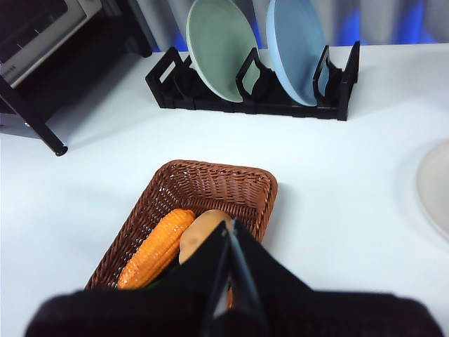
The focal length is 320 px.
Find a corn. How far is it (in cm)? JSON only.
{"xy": [158, 246], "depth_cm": 40.4}
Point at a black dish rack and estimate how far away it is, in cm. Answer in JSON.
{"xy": [252, 98], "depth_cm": 60.6}
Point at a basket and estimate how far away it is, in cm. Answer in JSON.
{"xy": [211, 168], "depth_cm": 45.9}
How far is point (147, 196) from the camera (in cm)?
45.6
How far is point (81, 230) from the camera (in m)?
0.536
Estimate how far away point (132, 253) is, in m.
0.432
